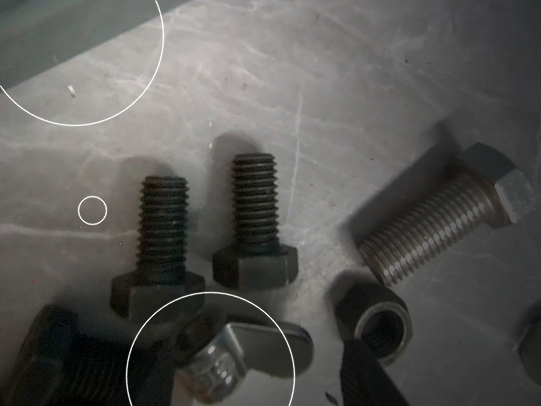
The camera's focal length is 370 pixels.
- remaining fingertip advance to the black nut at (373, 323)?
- 2.3 cm
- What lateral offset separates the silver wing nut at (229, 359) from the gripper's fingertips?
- 0.7 cm left
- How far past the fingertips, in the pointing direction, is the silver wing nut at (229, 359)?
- 0.5 cm
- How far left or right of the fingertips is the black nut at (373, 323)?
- 3.9 cm right
